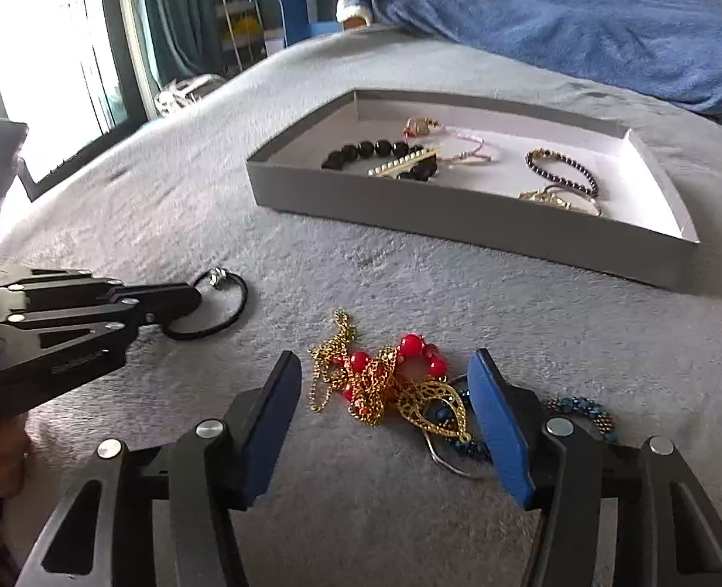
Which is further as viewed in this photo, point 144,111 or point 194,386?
point 144,111

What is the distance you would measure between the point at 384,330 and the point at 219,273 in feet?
0.34

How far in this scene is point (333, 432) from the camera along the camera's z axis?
13.2 cm

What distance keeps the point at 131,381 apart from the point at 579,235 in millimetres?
244

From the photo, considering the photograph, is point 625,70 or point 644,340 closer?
point 644,340

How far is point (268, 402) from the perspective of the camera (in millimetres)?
88

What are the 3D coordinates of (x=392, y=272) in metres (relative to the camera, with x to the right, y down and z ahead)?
(0.017, -0.011, 0.192)

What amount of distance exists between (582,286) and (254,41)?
7.603ft

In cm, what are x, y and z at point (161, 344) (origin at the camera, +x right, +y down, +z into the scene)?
(-10.5, 2.8, 16.8)

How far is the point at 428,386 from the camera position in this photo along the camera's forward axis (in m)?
0.14

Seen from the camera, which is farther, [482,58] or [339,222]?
[482,58]

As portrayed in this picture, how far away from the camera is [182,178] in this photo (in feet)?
0.99

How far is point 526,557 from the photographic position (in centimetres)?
8.9

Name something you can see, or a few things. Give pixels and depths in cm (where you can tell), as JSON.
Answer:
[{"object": "tangled gold chain", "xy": [386, 391]}, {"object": "tray", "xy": [474, 232], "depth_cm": 19.2}]

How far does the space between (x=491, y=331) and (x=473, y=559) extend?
0.10 meters

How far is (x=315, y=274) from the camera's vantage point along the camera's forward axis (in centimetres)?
19.6

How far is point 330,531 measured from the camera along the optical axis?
0.343ft

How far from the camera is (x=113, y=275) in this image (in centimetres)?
21.1
